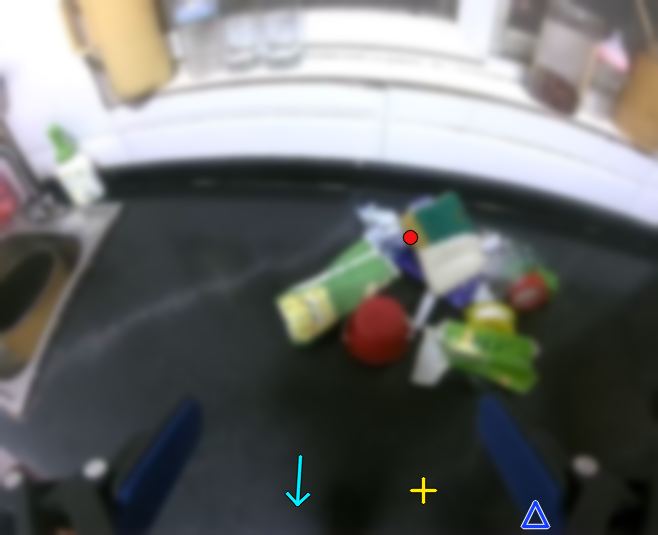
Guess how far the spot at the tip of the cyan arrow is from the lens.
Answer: Around 0.256 metres
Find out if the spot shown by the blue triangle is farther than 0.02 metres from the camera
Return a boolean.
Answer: True
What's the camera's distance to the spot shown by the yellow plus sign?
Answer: Around 0.258 metres
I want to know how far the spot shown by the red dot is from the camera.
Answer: Around 0.384 metres
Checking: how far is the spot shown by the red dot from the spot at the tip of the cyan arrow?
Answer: Around 0.307 metres
